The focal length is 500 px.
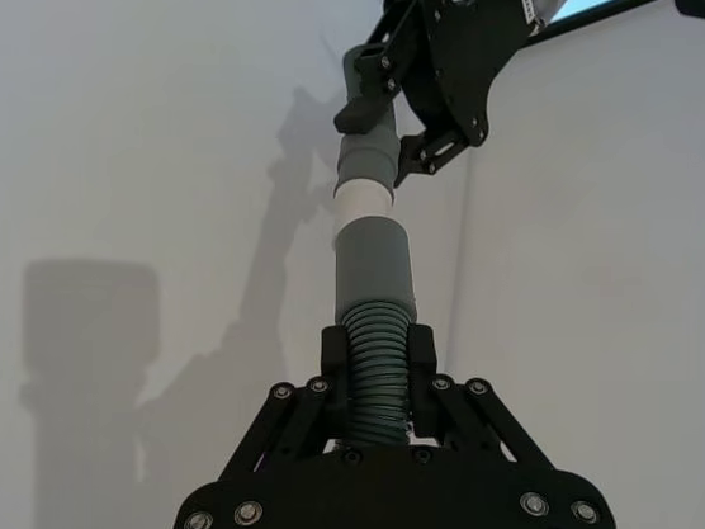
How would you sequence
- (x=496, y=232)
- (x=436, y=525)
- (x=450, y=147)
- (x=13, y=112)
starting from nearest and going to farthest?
(x=436, y=525) < (x=13, y=112) < (x=450, y=147) < (x=496, y=232)

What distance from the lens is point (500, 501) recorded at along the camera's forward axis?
0.106 meters

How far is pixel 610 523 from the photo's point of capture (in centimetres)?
10.0

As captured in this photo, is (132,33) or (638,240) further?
(638,240)

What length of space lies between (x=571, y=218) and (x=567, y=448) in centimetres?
24.0

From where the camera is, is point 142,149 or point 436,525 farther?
point 142,149

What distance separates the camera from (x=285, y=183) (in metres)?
0.304

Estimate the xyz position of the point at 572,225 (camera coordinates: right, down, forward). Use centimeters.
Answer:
(23.3, -4.2, 52.5)

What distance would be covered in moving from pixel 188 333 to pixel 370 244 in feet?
0.326

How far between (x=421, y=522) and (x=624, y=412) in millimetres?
378

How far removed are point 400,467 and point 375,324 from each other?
58mm

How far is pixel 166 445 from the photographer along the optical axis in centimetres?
20.1

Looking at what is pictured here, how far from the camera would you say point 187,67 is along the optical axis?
0.258 metres

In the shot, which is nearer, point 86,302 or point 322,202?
point 86,302

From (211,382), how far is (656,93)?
0.562 meters

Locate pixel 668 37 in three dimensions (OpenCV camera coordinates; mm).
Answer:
(365, -262, 573)

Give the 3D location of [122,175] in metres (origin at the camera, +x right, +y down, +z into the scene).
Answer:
(-0.099, -0.038, 0.215)

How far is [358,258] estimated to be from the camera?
0.183 m

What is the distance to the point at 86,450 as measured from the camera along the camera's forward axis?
6.88 inches

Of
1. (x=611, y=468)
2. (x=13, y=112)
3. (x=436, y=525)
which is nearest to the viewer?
(x=436, y=525)

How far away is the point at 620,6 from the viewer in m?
0.646

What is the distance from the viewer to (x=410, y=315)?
0.566 feet

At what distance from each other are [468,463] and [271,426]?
0.058 metres
